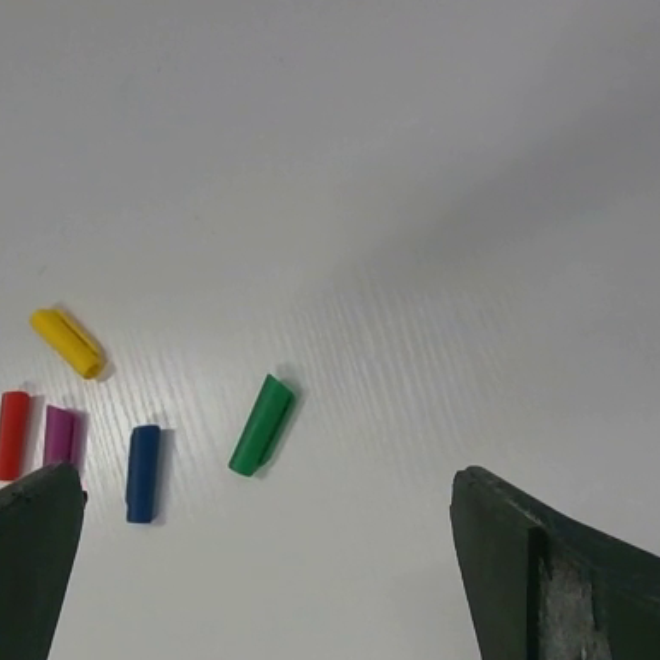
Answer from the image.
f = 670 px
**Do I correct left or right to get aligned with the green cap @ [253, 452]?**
left

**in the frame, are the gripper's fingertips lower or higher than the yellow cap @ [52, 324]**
lower

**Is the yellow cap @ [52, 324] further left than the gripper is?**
yep

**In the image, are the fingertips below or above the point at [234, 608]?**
above

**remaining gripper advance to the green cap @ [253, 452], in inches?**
2.9

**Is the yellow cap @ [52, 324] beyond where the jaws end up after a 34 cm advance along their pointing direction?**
nope

